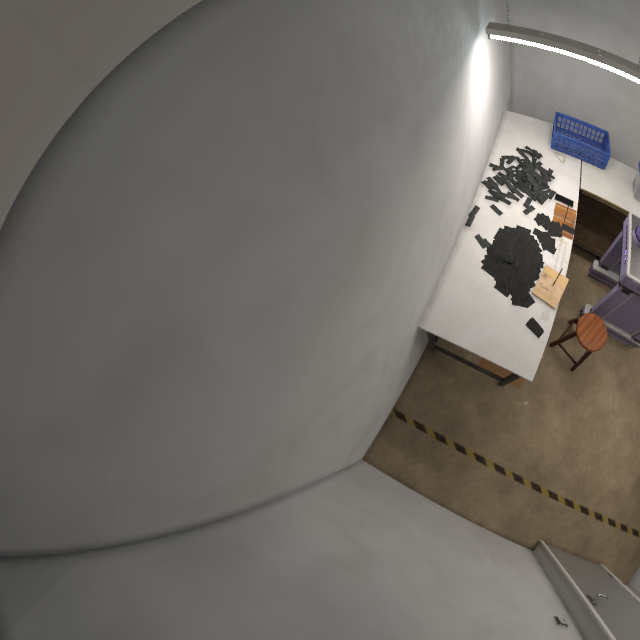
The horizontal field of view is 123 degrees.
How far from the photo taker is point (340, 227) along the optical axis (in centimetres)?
69.0

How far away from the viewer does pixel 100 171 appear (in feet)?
0.806

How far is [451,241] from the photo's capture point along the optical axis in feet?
5.721

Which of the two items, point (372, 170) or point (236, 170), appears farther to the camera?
point (372, 170)

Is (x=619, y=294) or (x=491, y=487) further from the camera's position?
(x=491, y=487)

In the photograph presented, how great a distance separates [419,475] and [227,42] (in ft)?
8.864

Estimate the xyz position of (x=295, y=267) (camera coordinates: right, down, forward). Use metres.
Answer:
(-0.052, -0.111, 0.619)

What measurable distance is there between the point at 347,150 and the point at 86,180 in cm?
52.1

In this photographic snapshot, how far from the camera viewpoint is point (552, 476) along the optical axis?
167.7 centimetres

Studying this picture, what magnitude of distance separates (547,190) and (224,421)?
2.543 meters

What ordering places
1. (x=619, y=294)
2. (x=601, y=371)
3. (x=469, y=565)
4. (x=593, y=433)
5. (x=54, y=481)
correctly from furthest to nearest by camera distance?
(x=601, y=371) → (x=593, y=433) → (x=619, y=294) → (x=469, y=565) → (x=54, y=481)

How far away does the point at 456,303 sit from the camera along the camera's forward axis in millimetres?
1762

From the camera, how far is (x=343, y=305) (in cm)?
87.0

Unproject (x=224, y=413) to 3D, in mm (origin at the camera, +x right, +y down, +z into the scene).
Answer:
(-214, 210, 621)

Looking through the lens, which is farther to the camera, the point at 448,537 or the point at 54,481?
the point at 448,537

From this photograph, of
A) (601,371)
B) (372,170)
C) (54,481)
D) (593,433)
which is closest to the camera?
(54,481)

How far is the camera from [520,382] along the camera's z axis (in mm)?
2048

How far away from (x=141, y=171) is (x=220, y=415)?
51.1cm

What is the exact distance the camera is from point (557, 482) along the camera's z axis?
1.637 meters

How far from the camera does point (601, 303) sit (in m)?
1.543

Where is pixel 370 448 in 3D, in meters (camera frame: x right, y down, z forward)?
(0.438, 1.115, 2.391)

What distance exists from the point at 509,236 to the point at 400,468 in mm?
2008

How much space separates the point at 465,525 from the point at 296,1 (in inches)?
110.61
